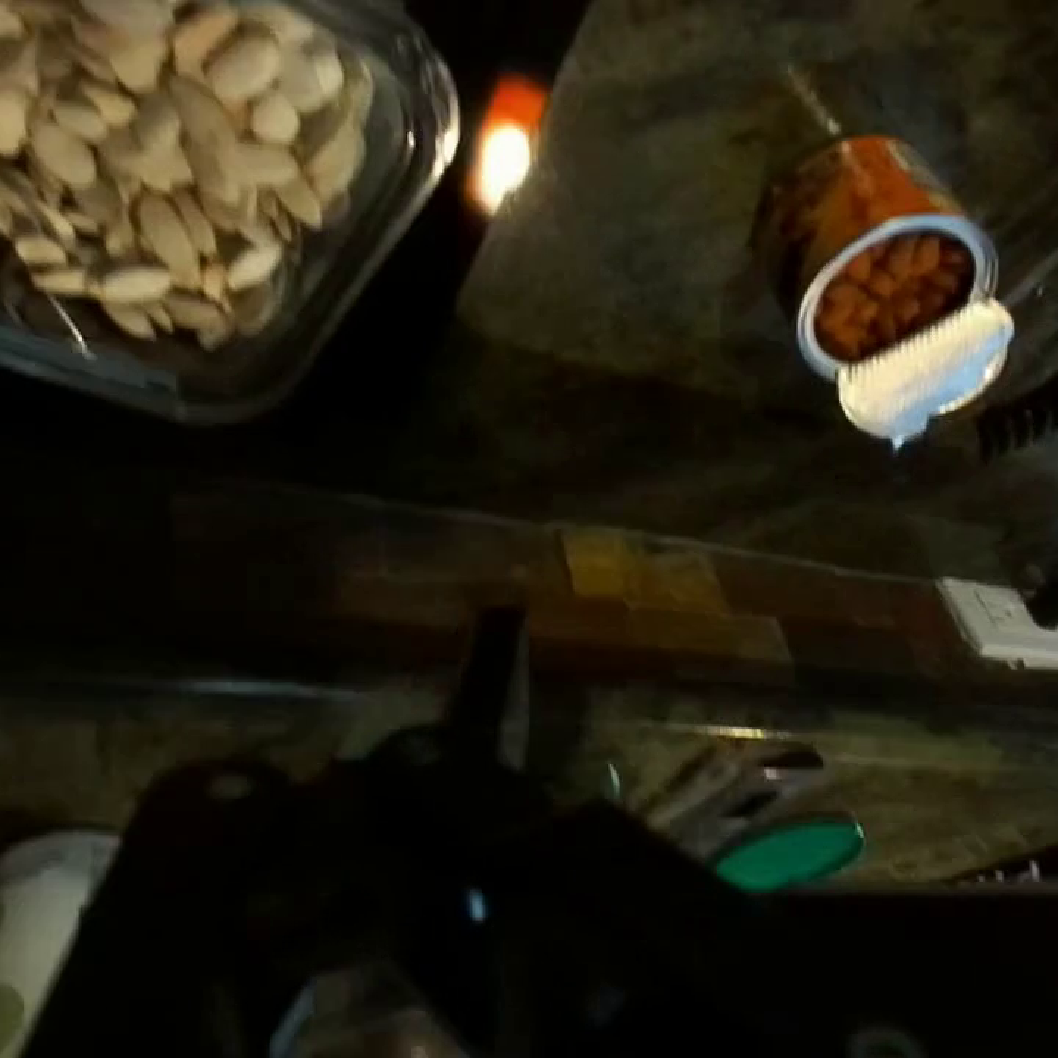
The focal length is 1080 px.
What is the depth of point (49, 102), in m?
0.277
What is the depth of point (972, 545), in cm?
70.6
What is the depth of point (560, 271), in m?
0.462
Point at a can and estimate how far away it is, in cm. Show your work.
Location: (857, 215)
Edge pixels: (776, 289), (953, 197)
Apparent size = √((953 − 776)² + (289 − 197)²) = 199 px
Physical size ≈ 7.5 cm
Depth = focal length × physical size / apparent size = 1080 × 7.5 / 199 = 40.7 cm
